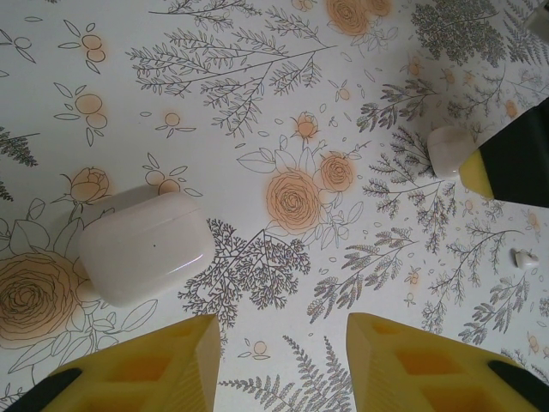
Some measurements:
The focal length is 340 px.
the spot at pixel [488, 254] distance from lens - 28.9 cm
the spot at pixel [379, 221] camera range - 24.5 cm
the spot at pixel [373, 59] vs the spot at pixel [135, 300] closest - The spot at pixel [135, 300]
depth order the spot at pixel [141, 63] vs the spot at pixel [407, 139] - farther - The spot at pixel [407, 139]
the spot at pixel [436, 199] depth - 27.5 cm
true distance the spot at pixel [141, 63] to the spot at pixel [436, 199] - 23.9 cm
